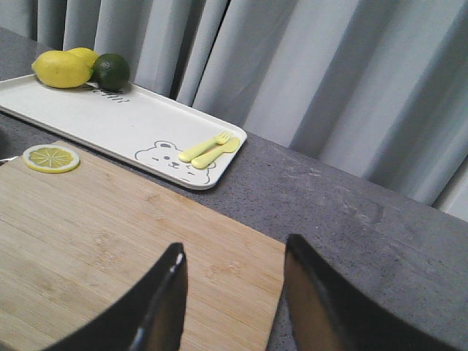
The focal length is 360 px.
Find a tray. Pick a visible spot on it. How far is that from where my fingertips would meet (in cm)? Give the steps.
Where the fingertips would meet: pixel (241, 265), depth ≈ 11.7 cm
Tray: pixel (137, 126), depth ≈ 59.9 cm
Ahead = object depth - fingertip depth = 59.9 - 11.7 = 48.2 cm
Right of the fingertips ≈ -16.0 cm
Down from the fingertips ≈ -10.0 cm
Distance = √(ahead² + right² + down²) = √(48.2² + (-16.0)² + (-10.0)²) = 51.8 cm
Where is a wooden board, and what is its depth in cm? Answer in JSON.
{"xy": [83, 230], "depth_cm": 34.4}
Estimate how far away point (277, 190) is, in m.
0.566
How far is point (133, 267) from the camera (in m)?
0.324
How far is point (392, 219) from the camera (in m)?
0.600
